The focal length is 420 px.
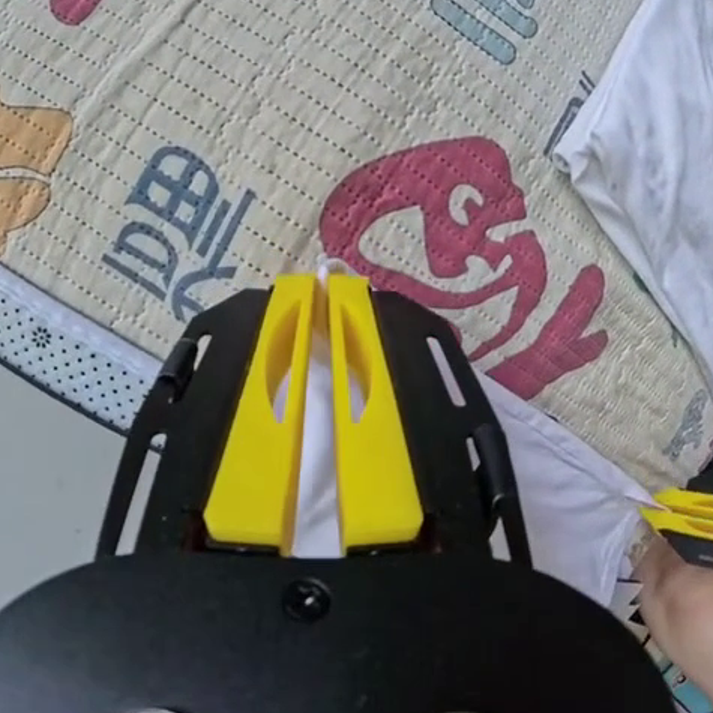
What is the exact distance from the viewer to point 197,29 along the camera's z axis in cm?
17.2

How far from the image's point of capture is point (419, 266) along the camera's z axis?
24.0cm

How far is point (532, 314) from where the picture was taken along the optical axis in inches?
10.58

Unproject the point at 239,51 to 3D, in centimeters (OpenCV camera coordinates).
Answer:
(-6.2, -16.3, 18.2)

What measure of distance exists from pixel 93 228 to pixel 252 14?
15.1 cm

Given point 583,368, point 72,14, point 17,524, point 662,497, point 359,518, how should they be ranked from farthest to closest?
point 662,497 → point 583,368 → point 17,524 → point 72,14 → point 359,518

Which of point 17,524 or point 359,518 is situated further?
point 17,524

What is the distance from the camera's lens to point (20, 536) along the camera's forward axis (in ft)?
0.70

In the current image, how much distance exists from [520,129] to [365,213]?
11.8 cm

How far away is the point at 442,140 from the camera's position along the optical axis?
0.725ft

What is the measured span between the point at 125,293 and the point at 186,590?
0.20 metres

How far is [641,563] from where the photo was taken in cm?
41.2

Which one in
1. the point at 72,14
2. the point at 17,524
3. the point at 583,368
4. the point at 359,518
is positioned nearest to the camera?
the point at 359,518

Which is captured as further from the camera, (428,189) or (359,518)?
(428,189)

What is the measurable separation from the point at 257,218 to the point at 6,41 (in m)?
0.19

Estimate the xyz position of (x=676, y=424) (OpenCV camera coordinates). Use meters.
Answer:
(0.312, 0.080, 0.352)

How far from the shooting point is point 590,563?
35.9cm

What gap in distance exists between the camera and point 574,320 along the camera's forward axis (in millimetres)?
279

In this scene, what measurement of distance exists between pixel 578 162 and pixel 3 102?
13.71 inches

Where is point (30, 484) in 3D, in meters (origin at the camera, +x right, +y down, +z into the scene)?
(-0.193, 0.088, 0.206)

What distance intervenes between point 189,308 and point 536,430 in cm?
25.3

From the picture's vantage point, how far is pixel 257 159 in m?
0.20

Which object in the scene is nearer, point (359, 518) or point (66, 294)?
point (359, 518)
